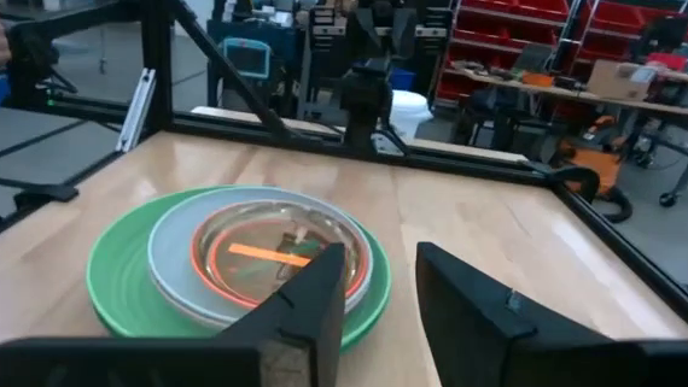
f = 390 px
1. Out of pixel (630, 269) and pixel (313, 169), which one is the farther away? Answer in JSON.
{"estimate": "pixel (313, 169)"}
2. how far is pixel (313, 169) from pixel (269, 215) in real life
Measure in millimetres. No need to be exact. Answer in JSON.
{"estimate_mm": 234}
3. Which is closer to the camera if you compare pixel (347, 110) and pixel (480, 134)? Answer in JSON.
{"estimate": "pixel (347, 110)"}
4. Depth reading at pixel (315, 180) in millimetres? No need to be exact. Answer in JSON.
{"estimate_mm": 593}
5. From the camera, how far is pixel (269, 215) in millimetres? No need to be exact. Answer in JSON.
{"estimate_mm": 405}
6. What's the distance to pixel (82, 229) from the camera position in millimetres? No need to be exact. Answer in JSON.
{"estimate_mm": 402}
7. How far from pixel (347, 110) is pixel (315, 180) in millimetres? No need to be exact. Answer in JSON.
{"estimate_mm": 158}
